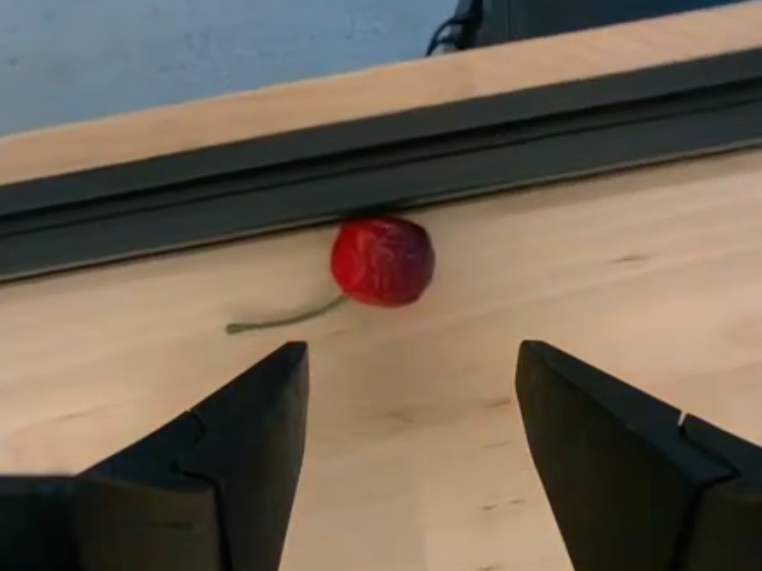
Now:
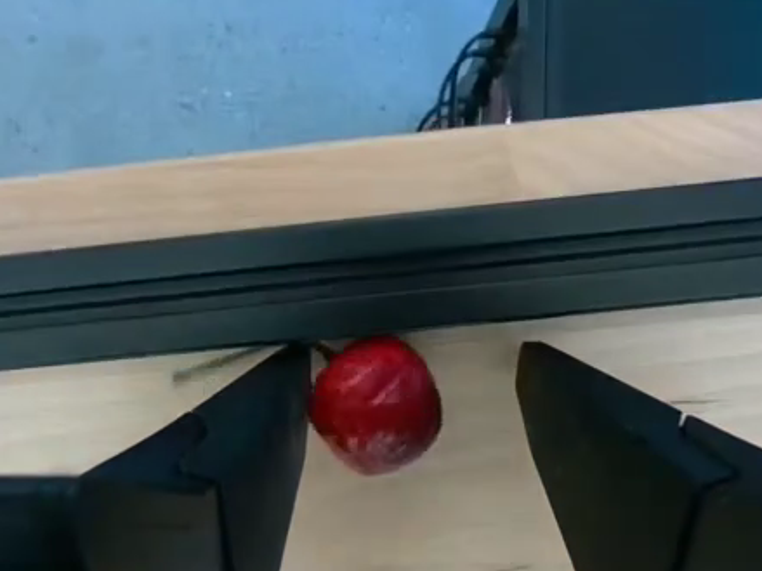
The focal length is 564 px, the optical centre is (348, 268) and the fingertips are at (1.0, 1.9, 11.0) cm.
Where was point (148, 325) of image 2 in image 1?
[169, 221]
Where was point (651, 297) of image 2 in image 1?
[596, 167]
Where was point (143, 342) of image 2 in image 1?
[169, 239]
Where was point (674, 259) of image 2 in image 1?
[609, 134]
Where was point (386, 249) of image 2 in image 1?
[376, 141]
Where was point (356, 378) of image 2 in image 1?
[363, 242]
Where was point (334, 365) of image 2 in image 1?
[343, 238]
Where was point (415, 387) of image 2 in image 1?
[417, 246]
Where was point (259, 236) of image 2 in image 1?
[265, 142]
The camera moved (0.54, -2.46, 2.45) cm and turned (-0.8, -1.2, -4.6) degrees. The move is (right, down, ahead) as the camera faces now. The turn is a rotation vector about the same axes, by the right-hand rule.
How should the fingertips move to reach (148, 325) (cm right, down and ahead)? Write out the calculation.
Same point in image 1: (169, 221)
Lens distortion: small
Corrected for the turn = (169, 221) rotated by (0.8, 1.2, 4.6) degrees = (186, 200)
Parallax in y = 200 - 325 = -125 px
Pixels from centre = 200 - 268 = -68 px
Depth = (focal length * move down - pixels from centre * move ahead) / parallax = (564 * (-2.46) - (-68) * 2.45) / (-125) = (-1387.44 - (-166.6)) / (-125) = -1220.84 / (-125) = 9.8 cm
Right of the camera = (x - centre x) * depth / focal length = (148 - 348) * 9.8 / 564 = -3.5 cm
Down from the camera = (y - centre y) * depth / focal length = (325 - 268) * 9.8 / 564 = 1.0 cm
Offset = (right, down, depth) - fingertips = (-3.5, 1.0, 9.8) - (1.0, 1.9, 11.0) = (-4.5, -0.9, -1.2) cm
Between the fingers? maybe
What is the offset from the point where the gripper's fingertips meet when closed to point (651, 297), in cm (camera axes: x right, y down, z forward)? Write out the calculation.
Same point in image 1: (596, 167)
Lens distortion: small
Corrected for the turn = (596, 167) rotated by (0.8, 1.2, 4.6) degrees = (619, 179)
Parallax in y = 179 - 297 = -118 px
Pixels from centre = 179 - 268 = -89 px
Depth = (focal length * move down - pixels from centre * move ahead) / parallax = (564 * (-2.46) - (-89) * 2.45) / (-118) = (-1387.44 - (-218.05)) / (-118) = -1169.39 / (-118) = 9.9 cm
Right of the camera = (x - centre x) * depth / focal length = (651 - 348) * 9.9 / 564 = 5.3 cm
Down from the camera = (y - centre y) * depth / focal length = (297 - 268) * 9.9 / 564 = 0.5 cm
Offset = (right, down, depth) - fingertips = (5.3, 0.5, 9.9) - (1.0, 1.9, 11.0) = (4.3, -1.4, -1.1) cm
Between the fingers? maybe
